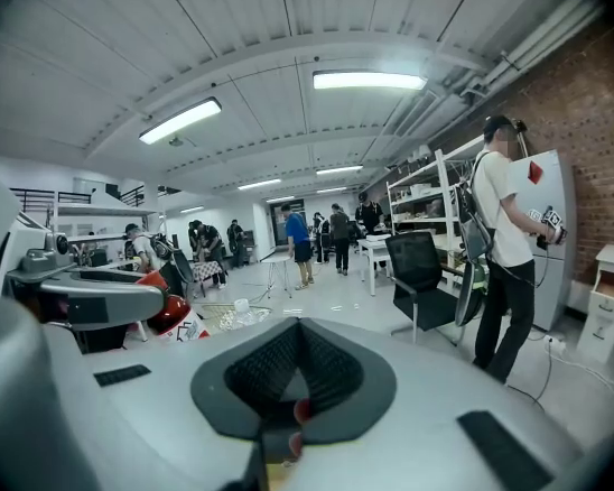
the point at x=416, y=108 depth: 1.77 meters.
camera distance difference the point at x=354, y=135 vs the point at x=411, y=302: 1.52 meters.
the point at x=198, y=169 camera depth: 3.40 meters.
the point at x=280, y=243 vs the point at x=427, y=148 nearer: The point at x=427, y=148.
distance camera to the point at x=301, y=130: 2.70 meters.
